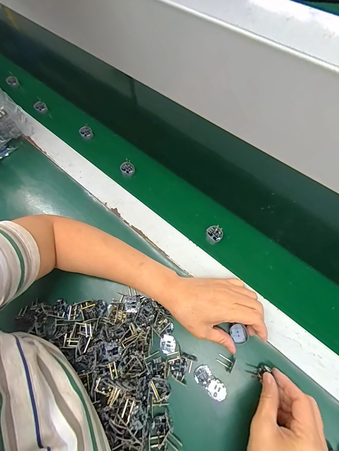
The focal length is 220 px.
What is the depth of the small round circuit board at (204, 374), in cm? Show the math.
Opposite edges: (203, 364), (203, 386)
Actual size ≈ 3.2 cm
Size in the image = 386 - 364 = 22 px
Distance from the camera = focal length * actual size / size in the image = 220 * 3.2 / 22 = 32.0 cm
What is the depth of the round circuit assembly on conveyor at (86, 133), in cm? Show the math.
Opposite edges: (82, 126), (90, 139)
Actual size ≈ 3.6 cm
Size in the image = sqrt((90 - 82)^2 + (139 - 126)^2) = 15 px
Distance from the camera = focal length * actual size / size in the image = 220 * 3.6 / 15 = 52.8 cm
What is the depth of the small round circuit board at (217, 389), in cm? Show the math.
Opposite edges: (208, 384), (225, 397)
Actual size ≈ 3.0 cm
Size in the image = sqrt((225 - 208)^2 + (397 - 384)^2) = 21 px
Distance from the camera = focal length * actual size / size in the image = 220 * 3.0 / 21 = 31.4 cm
